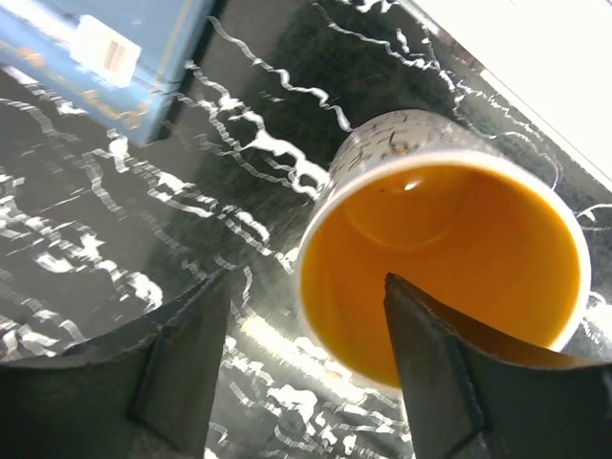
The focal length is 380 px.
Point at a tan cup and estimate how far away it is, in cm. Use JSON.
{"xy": [424, 205], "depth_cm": 21.6}
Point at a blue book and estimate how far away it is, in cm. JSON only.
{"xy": [113, 56], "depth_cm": 19.9}
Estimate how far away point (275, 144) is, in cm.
22.5
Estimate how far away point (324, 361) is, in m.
0.287
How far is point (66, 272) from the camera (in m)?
0.288
